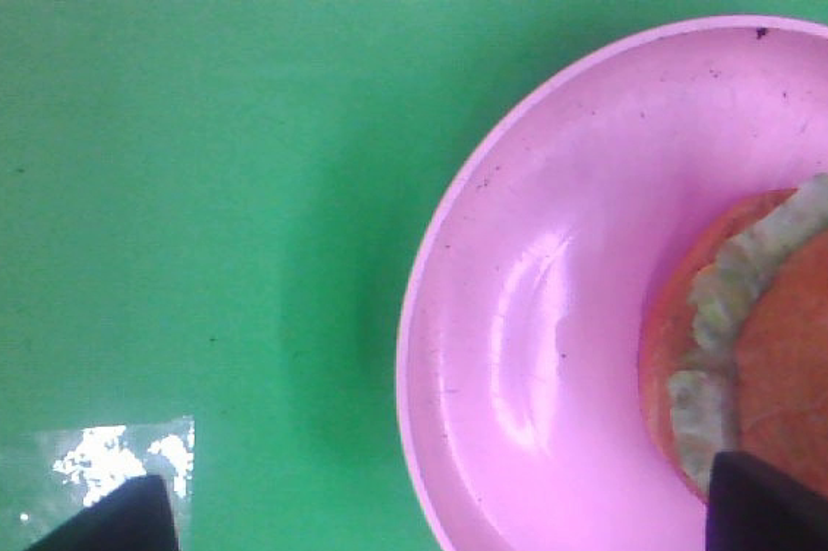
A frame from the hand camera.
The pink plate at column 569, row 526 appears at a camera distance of 9.5 in.
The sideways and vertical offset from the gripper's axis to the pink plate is 1.9 in to the right and 3.0 in down.
